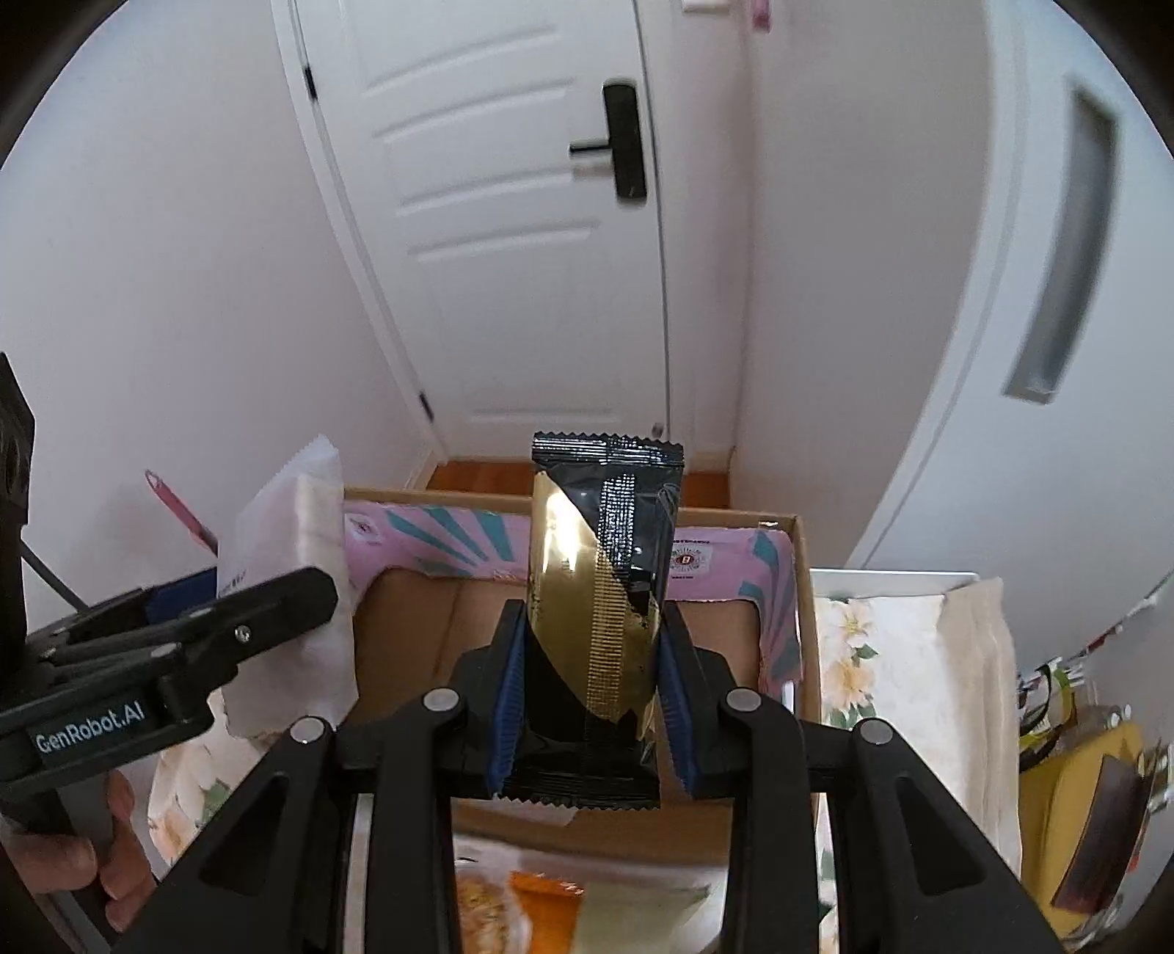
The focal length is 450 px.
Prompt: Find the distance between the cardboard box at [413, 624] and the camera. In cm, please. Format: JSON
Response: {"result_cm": 30.4}

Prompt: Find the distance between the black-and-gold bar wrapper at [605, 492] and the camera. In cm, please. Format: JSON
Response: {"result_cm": 10.7}

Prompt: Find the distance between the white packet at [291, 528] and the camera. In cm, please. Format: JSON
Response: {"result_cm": 13.2}

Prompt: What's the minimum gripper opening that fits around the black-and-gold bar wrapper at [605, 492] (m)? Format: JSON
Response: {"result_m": 0.031}

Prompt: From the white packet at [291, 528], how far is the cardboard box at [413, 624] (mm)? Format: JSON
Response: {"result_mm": 191}

